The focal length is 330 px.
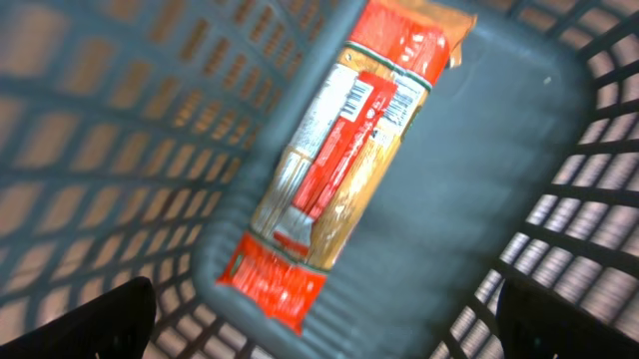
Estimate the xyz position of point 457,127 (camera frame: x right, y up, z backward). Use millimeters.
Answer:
(119, 47, -282)

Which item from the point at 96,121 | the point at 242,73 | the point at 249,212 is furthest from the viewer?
the point at 249,212

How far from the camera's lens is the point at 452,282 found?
281 millimetres

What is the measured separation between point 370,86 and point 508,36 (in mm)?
128

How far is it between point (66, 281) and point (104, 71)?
0.434 feet

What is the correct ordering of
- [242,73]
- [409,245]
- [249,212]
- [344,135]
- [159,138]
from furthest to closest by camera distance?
[249,212] → [409,245] → [344,135] → [242,73] → [159,138]

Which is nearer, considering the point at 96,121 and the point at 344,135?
the point at 96,121

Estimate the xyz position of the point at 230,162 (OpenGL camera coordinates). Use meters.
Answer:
(-0.079, 0.016, -0.285)

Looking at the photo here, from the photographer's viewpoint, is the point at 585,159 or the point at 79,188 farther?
the point at 585,159

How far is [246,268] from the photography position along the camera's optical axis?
28.5cm

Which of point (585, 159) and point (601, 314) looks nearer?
point (601, 314)

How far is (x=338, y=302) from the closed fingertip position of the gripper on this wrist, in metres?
0.22

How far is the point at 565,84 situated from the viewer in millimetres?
266

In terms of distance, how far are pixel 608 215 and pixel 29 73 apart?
0.970 ft

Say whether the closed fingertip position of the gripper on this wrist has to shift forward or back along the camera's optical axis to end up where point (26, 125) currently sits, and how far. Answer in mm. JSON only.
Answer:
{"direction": "forward", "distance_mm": 33}

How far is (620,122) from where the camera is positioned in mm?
221

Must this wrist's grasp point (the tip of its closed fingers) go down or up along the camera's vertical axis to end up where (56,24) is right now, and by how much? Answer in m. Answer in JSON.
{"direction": "up", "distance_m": 0.091}

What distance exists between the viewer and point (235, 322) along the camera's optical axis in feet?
1.01

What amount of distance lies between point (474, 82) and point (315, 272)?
0.705 feet

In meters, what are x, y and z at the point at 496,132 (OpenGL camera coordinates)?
(0.151, 0.042, -0.276)

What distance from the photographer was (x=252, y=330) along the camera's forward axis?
307 mm

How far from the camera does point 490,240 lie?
0.892 ft

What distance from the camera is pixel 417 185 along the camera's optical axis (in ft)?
0.94

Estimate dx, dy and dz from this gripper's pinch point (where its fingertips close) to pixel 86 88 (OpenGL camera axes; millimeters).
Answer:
(-102, 74, -46)

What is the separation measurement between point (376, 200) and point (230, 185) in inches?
5.43

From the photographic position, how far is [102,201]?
0.607 ft

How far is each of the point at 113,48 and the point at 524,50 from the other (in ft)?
0.98
